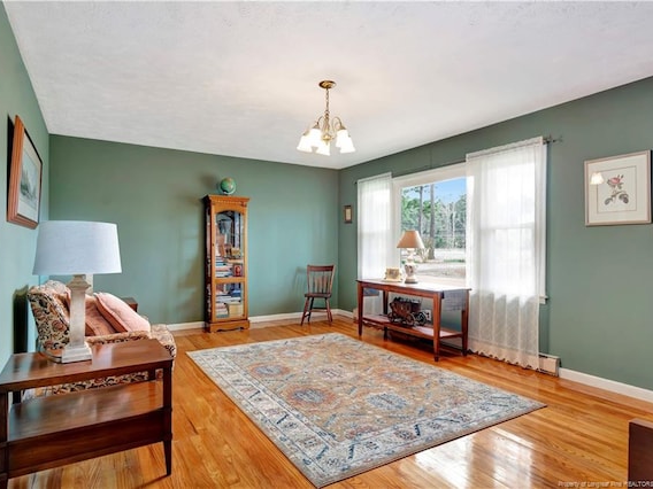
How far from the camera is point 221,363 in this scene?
3692mm

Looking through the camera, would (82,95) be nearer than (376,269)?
Yes

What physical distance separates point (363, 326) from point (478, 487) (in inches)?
140

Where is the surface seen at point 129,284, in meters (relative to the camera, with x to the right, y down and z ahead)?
(-2.50, 0.50, 4.80)

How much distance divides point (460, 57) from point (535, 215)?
1.78m

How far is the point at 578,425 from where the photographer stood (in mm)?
2519

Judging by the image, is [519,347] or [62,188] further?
[62,188]

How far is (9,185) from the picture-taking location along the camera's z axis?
2107 millimetres

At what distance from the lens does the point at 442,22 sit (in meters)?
2.17

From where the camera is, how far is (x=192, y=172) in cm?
521

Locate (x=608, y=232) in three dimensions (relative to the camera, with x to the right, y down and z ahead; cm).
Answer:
(227, -10, 319)

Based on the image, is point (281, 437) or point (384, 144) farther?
point (384, 144)

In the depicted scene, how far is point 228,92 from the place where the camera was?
315 centimetres

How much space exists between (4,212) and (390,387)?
2.83 meters

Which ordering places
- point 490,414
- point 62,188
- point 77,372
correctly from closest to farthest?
point 77,372 → point 490,414 → point 62,188

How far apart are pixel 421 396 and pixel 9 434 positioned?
248 cm

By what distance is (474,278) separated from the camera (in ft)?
13.7

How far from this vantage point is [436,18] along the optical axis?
2.13 meters

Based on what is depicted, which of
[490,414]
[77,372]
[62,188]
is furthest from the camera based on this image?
[62,188]

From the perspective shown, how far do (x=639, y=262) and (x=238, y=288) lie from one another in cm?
428

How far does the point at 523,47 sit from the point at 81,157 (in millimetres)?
4662

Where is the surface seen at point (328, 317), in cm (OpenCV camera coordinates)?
(2, 110, 581)

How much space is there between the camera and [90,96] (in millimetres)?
3242
